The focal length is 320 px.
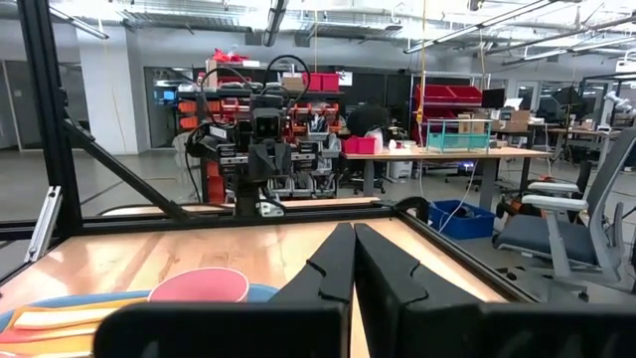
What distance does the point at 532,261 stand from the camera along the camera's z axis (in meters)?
1.509

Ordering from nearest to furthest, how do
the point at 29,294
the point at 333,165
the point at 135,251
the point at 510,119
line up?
the point at 29,294, the point at 135,251, the point at 333,165, the point at 510,119

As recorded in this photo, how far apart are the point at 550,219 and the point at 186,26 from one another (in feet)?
15.874

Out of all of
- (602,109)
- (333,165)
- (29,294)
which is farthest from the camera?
(602,109)

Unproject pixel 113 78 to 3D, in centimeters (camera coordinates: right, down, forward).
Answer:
(-285.8, -141.4, 442.9)

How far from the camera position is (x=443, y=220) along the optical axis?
2489 mm

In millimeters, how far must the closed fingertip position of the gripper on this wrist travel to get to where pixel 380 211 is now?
679

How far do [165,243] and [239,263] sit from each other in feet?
0.581

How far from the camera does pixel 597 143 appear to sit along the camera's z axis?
4178mm

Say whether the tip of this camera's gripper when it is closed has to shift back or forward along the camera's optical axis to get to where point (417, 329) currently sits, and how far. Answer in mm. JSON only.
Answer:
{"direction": "back", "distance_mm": 59}

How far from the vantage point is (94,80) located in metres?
4.392

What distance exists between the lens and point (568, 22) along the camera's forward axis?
4387mm

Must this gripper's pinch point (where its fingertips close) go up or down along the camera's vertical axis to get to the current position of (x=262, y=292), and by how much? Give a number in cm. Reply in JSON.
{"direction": "down", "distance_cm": 13.1}

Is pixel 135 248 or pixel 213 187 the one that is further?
pixel 213 187

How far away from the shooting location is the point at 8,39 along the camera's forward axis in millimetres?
3931

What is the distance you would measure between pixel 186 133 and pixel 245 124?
6.157 ft

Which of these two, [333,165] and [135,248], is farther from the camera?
[333,165]

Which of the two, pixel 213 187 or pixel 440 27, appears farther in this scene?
pixel 440 27

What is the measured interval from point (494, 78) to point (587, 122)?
1379mm

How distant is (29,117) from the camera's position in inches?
167.04

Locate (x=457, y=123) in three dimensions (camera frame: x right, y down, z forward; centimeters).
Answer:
(108.3, -43.7, 250.2)

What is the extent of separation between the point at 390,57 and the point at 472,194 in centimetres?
249.6

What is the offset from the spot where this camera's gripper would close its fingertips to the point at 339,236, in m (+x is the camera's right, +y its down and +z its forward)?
(-0.005, -0.003, -0.019)

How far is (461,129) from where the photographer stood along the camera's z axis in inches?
98.45

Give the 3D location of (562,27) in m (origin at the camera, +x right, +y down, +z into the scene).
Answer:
(3.389, -2.116, 4.416)

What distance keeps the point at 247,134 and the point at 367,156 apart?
158.9 cm

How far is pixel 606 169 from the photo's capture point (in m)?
1.372
